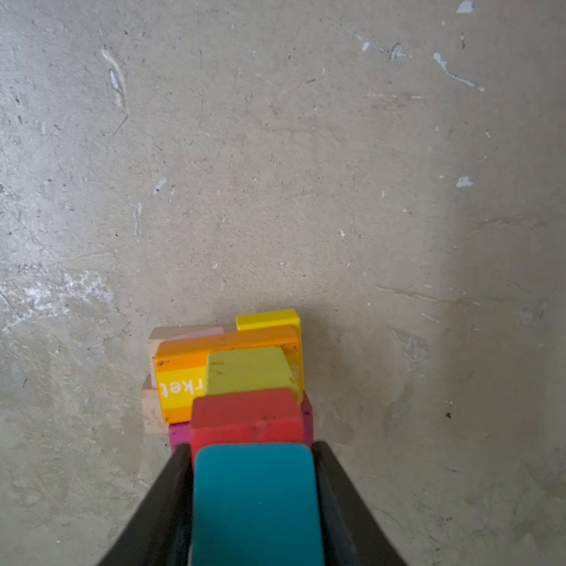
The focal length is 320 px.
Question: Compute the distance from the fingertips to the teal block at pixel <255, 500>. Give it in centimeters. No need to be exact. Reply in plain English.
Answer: It measures 2 cm.

